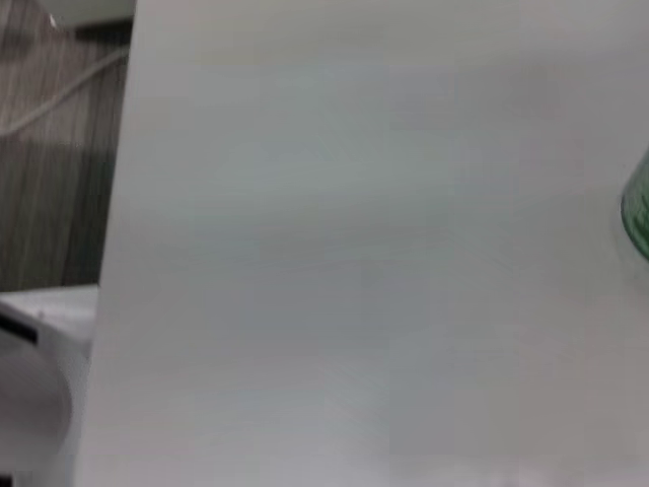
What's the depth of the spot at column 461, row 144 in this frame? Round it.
29 centimetres.
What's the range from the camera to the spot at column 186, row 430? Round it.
25 centimetres.
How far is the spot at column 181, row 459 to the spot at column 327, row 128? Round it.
16 centimetres.
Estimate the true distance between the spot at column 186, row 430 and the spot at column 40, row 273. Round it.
115 centimetres.
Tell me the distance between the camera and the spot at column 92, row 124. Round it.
140 centimetres.
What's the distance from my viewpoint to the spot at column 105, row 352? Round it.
27 centimetres.
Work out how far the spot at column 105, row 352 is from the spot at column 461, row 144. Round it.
19 centimetres.
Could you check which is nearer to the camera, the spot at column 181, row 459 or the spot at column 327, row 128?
The spot at column 181, row 459.
